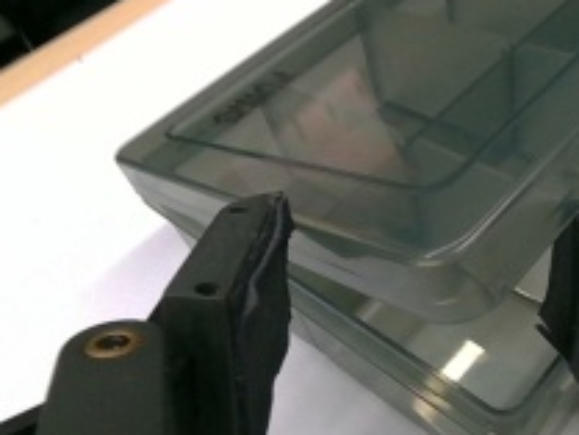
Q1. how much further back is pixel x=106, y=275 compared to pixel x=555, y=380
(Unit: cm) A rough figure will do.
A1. 12

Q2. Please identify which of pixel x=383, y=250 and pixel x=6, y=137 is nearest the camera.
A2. pixel x=383, y=250

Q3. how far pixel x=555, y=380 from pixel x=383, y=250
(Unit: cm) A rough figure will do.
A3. 4

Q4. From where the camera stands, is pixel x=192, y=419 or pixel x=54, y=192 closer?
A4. pixel x=192, y=419

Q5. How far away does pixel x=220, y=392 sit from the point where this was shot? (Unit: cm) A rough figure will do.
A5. 8

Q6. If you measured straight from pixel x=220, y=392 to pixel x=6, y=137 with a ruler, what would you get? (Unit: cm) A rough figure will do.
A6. 28

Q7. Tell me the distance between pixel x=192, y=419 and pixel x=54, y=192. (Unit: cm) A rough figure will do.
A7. 21

